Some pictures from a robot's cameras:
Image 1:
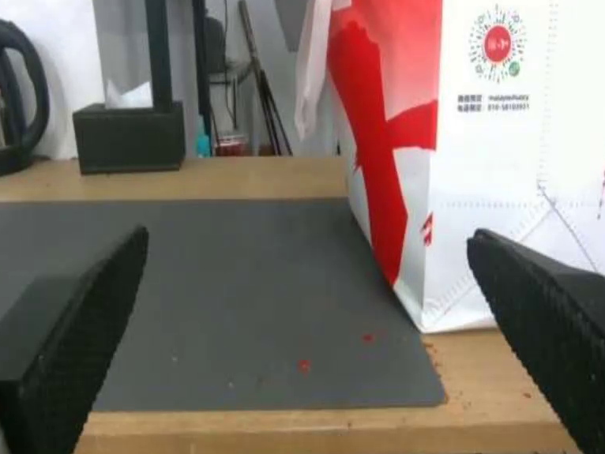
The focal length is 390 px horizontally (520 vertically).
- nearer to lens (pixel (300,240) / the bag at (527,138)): bag at (527,138)
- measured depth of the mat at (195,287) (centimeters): 41.2
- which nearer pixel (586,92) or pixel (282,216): pixel (586,92)
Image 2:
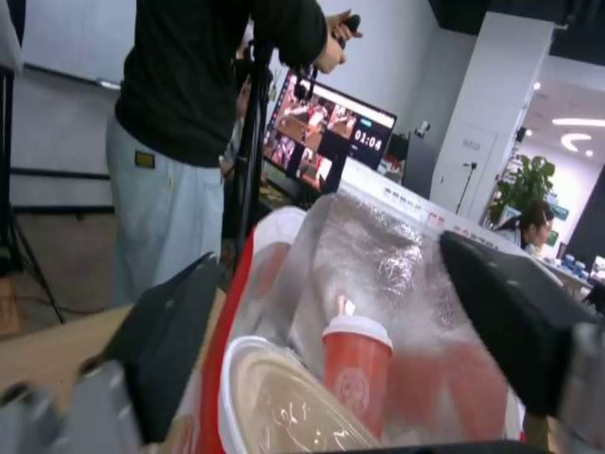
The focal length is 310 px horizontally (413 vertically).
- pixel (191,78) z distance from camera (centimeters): 70.3
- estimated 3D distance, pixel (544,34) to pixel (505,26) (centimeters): 41.6
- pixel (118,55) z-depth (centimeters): 214.1
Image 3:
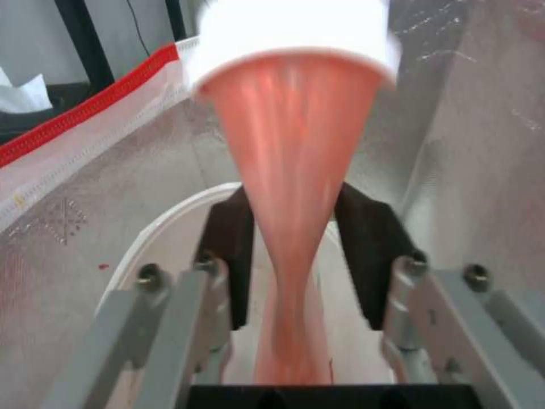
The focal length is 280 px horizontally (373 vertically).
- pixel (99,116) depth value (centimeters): 15.1
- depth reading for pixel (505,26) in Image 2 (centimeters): 383.5
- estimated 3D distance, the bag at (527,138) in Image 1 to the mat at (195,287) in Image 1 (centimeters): 32.8
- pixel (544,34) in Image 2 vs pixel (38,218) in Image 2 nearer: pixel (38,218) in Image 2
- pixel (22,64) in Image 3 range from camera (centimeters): 60.2
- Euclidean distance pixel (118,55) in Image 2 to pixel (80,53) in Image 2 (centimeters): 22.2
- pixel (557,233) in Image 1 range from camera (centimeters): 34.0
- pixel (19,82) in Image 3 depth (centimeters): 60.0
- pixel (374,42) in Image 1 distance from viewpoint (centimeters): 34.1
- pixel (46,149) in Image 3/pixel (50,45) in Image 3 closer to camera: pixel (46,149) in Image 3
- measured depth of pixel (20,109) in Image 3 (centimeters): 53.2
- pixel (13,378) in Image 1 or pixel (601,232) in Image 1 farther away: pixel (601,232) in Image 1
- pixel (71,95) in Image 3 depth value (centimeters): 55.3
